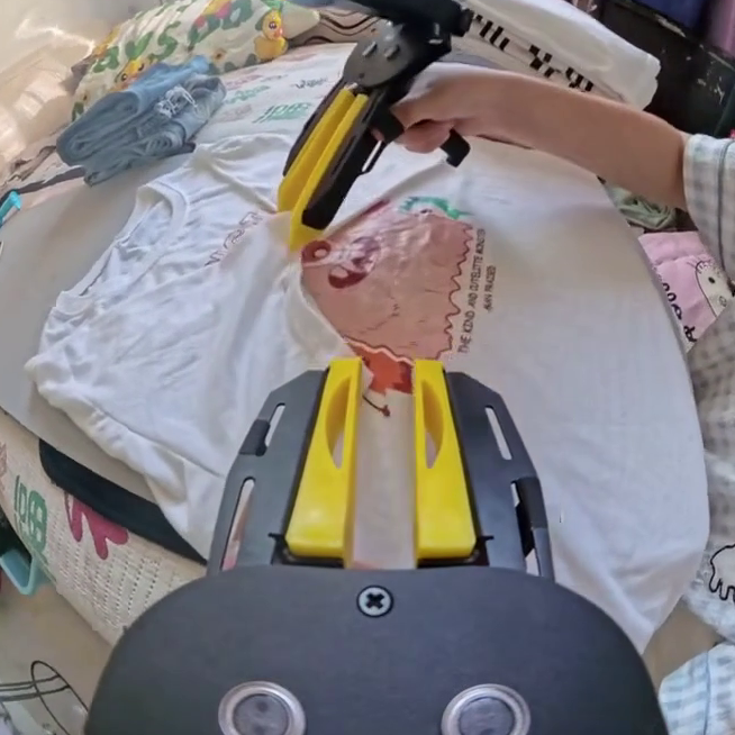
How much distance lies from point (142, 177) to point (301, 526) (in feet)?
2.223

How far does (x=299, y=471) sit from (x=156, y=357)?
24.9 cm

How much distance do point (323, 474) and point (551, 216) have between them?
37.2 cm

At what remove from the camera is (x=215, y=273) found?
0.291m

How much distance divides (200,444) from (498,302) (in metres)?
0.262

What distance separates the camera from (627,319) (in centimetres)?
23.4

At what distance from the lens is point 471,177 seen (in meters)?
0.336

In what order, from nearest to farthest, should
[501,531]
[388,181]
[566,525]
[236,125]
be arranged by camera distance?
[501,531], [566,525], [388,181], [236,125]

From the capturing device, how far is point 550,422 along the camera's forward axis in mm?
202

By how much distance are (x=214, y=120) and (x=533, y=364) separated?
2.622 feet

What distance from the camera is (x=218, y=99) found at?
0.533m

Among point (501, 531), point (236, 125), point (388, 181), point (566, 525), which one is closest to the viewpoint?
point (501, 531)

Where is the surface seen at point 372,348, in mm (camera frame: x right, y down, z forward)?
(4, -14, 238)

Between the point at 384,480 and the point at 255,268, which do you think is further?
the point at 255,268

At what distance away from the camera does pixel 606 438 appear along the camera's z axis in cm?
19.0

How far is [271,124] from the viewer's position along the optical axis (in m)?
0.482

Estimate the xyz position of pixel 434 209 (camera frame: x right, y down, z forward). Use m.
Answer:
(0.071, -0.169, 0.308)

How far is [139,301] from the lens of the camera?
0.940 ft

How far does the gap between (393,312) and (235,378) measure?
0.137 meters

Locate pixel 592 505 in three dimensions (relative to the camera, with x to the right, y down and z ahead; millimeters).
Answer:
(154, 97, 172)

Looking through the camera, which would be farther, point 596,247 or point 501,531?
point 596,247

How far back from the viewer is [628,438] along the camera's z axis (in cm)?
18.7

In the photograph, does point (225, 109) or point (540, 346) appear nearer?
point (540, 346)
